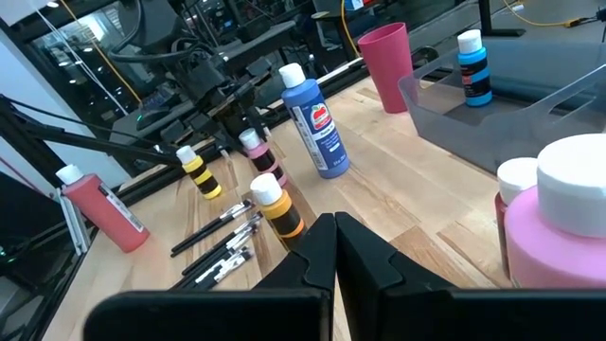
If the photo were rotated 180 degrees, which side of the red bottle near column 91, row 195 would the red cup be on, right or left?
left
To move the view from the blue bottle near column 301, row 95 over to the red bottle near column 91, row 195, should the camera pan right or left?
left
